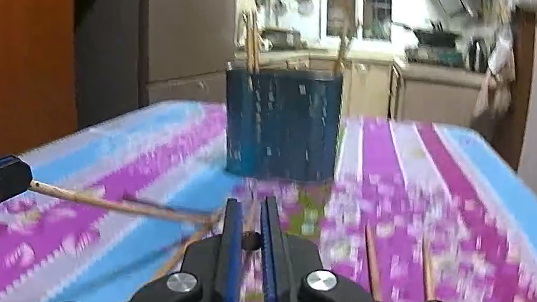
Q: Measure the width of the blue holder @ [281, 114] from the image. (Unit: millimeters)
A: Something like 140 millimeters.
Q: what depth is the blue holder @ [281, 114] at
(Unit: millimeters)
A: Approximately 438 millimeters.
